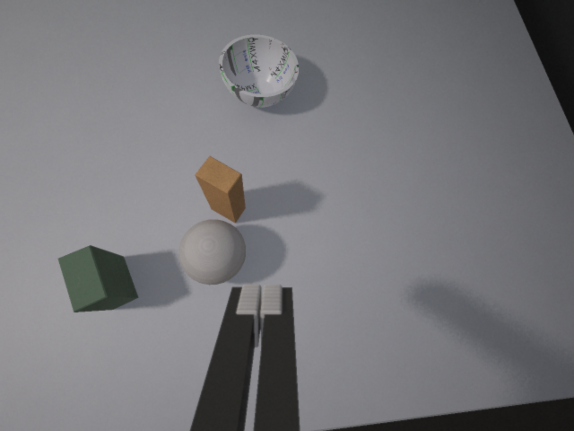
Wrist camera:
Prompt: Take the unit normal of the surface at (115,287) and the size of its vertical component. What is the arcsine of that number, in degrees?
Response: 0°

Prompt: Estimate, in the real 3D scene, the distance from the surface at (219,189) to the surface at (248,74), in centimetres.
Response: 20 centimeters

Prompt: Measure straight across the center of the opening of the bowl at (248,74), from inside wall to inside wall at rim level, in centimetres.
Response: 8 centimeters

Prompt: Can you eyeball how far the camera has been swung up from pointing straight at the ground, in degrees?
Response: 19°

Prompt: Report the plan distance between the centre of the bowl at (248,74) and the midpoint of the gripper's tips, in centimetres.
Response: 25 centimeters

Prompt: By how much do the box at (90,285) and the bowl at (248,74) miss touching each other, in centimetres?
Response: 20 centimeters

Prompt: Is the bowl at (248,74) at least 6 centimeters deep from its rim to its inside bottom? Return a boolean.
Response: False

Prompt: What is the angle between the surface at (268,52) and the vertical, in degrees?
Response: 21°

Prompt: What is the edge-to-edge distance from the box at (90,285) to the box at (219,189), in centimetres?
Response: 9 centimeters

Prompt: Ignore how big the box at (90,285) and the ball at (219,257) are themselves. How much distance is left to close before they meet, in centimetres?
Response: 5 centimeters

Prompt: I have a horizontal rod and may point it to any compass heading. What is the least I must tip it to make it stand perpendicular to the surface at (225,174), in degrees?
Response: 90°

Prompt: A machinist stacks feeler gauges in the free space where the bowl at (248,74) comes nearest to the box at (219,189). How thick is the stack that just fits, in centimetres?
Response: 10 centimeters

